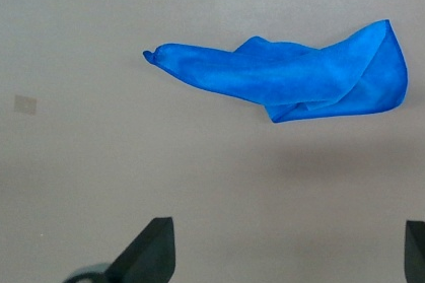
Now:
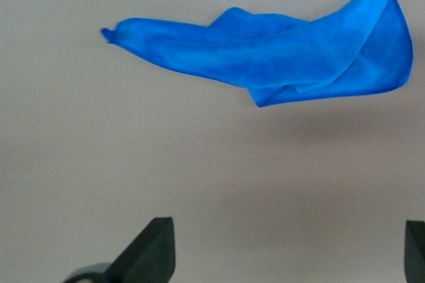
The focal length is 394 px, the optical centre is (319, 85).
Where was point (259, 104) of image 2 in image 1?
[274, 120]
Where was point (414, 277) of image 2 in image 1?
on the gripper
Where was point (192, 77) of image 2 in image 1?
[216, 95]
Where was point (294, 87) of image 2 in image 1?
[305, 105]
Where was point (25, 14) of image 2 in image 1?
[79, 38]
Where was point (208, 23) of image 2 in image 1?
[233, 49]
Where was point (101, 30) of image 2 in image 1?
[143, 53]
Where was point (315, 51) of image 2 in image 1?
[325, 73]
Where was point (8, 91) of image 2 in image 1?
[56, 104]
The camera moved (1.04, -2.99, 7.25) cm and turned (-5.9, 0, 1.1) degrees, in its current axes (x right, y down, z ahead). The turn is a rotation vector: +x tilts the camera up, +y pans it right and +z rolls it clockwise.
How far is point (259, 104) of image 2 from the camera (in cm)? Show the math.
Match in image 1: (274, 120)
Lens distortion: small
With the camera's turn undone = (274, 120) rotated by (5.9, 0, -1.1) degrees = (274, 80)
Shift in y = 80 − 104 = -24 px
Pixels from centre = 80 − 85 = -5 px
Depth = (focal length × move down − pixels from centre × move ahead) / shift = (394 × (-2.99) − (-5) × 7.25) / (-24) = (-1178.06 − (-36.25)) / (-24) = -1141.81 / (-24) = 47.6 cm
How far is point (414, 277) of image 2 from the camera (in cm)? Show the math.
Match in image 1: it moves with the camera, so can't triangulate
Depth ≈ 13.3 cm
